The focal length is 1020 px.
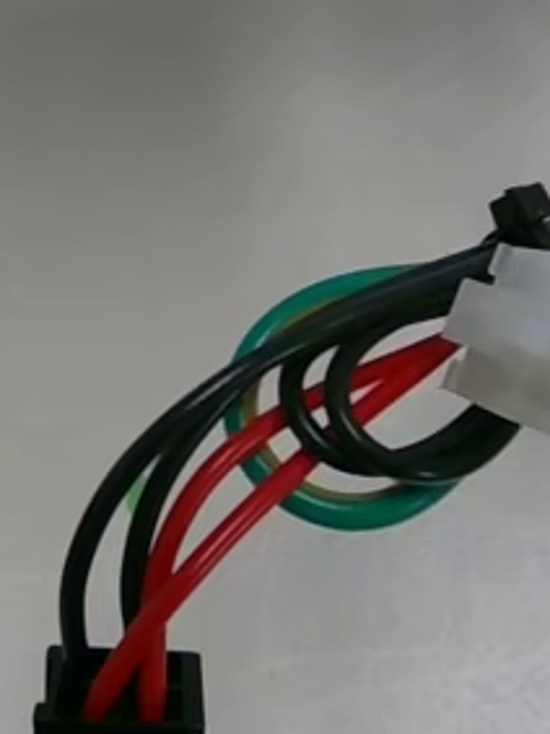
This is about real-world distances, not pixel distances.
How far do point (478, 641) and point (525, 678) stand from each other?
0.011m

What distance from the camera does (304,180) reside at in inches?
7.23

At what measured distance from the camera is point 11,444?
190 millimetres

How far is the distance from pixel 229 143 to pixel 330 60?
0.023 metres

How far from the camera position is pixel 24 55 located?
179 mm

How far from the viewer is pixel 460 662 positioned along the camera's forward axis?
0.198 metres

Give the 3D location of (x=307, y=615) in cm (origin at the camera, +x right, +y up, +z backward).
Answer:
(0.5, -4.6, -19.7)

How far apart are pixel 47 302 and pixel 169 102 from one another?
4.3cm

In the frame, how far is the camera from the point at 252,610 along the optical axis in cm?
19.6

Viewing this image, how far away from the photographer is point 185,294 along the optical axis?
186mm

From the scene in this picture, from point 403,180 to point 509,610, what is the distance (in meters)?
0.081

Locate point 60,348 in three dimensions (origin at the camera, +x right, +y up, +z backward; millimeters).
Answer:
(-40, 3, -187)

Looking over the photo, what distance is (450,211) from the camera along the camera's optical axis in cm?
18.6

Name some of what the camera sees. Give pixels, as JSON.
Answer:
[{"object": "wire harness", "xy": [302, 434]}]

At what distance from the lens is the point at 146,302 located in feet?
0.611
